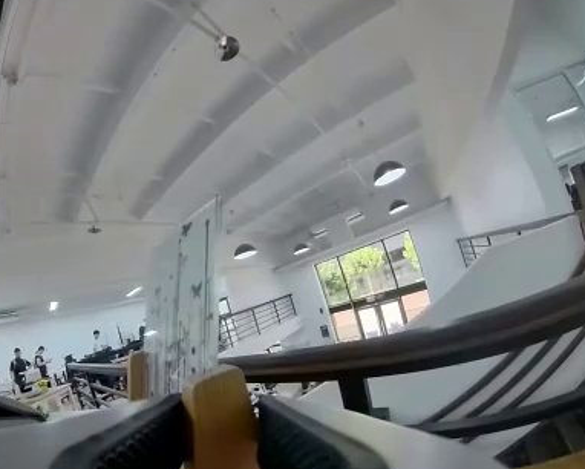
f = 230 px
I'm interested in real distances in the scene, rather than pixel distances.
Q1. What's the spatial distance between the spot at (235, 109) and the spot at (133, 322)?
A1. My estimate is 18.0 feet.

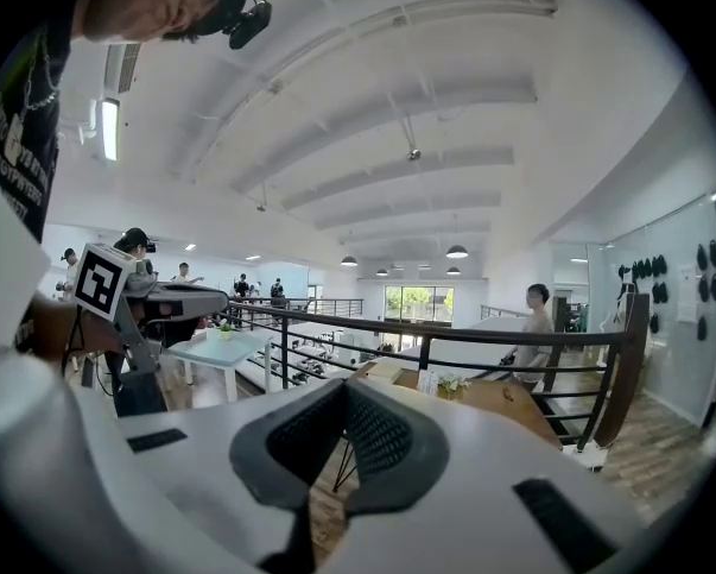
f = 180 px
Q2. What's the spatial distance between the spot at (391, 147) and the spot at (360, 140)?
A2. My estimate is 1.9 feet.

